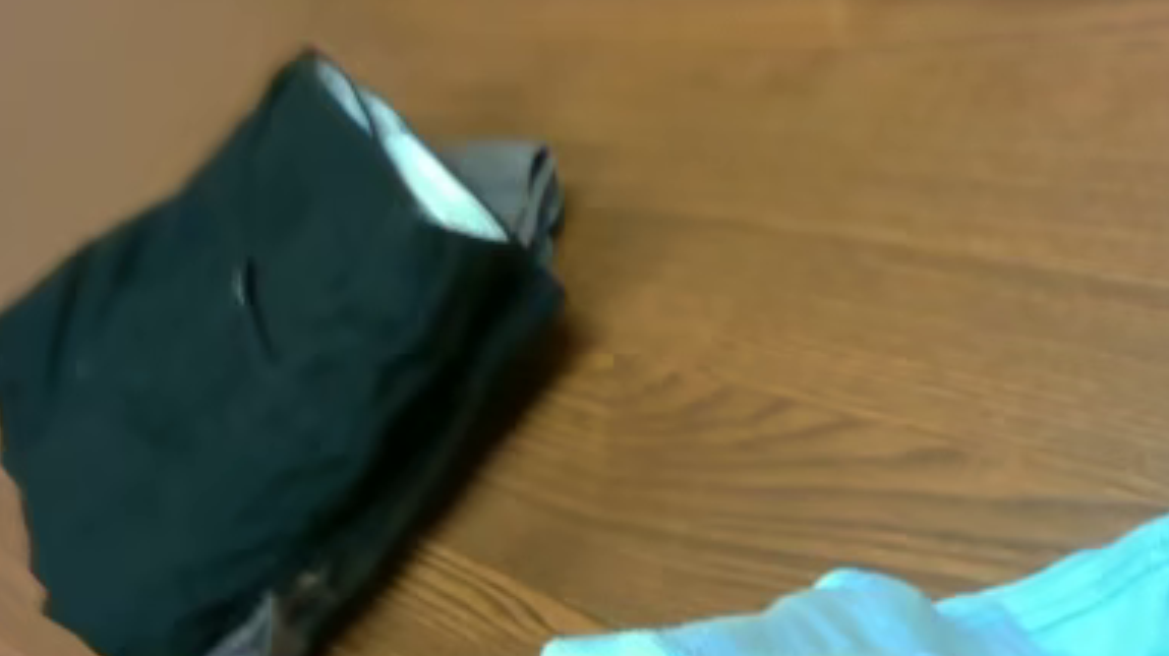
width of the cloth at (245, 367)	27 centimetres
the cloth at (245, 367) z-depth	45 centimetres
